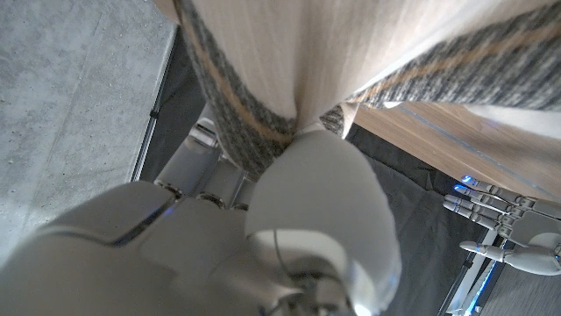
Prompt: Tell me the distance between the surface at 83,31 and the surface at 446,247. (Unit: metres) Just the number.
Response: 1.459

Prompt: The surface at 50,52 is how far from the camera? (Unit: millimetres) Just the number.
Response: 368

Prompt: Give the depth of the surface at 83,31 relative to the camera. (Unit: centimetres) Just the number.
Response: 40.9

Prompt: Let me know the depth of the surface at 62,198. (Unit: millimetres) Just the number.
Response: 538

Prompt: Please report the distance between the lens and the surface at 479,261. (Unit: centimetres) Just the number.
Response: 97.5

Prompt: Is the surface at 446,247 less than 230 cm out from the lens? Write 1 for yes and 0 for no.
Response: 1

